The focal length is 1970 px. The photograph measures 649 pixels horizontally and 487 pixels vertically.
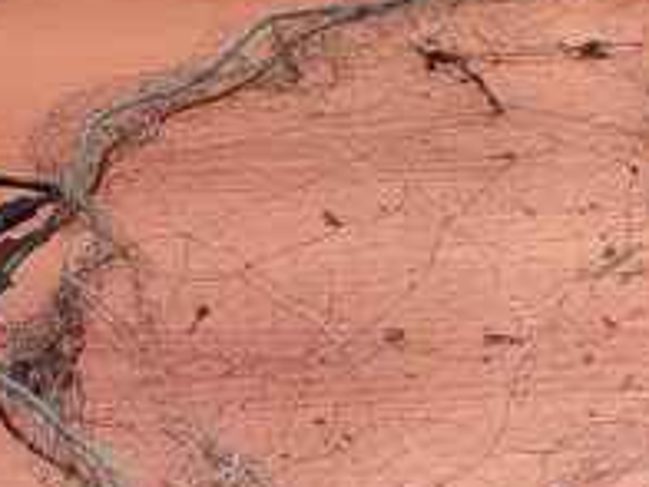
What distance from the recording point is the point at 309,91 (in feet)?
5.64

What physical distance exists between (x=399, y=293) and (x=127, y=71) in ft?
1.15

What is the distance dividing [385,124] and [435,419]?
31 cm

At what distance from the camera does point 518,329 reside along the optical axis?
153 centimetres

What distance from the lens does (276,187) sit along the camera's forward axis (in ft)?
5.38

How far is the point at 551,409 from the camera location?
4.86ft

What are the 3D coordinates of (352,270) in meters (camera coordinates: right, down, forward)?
(0.02, 0.02, 1.58)

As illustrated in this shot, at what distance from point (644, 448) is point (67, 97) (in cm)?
60

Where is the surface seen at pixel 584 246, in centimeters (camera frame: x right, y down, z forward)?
(21, 0, 159)

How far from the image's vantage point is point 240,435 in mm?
1476

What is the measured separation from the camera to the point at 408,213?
1614 mm

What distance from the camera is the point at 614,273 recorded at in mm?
1567

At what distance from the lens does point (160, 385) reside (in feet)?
4.95

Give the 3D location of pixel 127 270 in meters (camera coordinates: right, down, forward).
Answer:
(-0.16, 0.02, 1.58)

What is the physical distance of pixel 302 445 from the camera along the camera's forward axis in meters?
1.47

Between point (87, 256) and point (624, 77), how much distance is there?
1.61 feet

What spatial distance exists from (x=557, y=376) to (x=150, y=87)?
46 cm

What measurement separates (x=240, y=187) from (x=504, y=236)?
0.74ft
